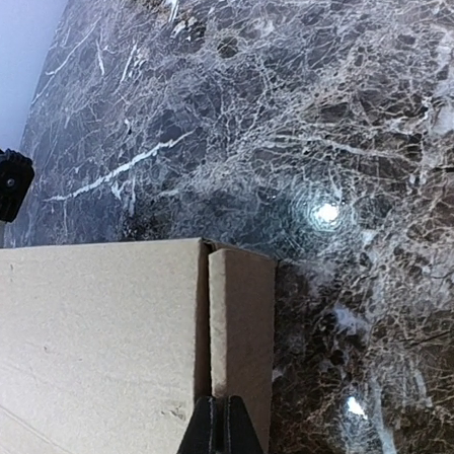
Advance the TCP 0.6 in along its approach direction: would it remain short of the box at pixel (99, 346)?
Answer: Yes
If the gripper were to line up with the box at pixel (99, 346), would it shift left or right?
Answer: Left
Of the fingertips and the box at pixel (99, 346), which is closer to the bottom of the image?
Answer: The fingertips
